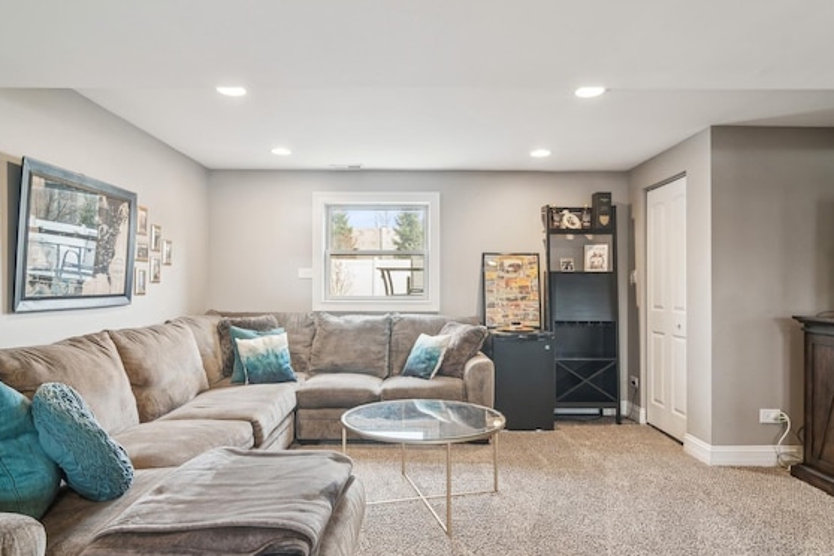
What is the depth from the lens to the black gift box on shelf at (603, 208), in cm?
468.8
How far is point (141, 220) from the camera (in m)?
3.674
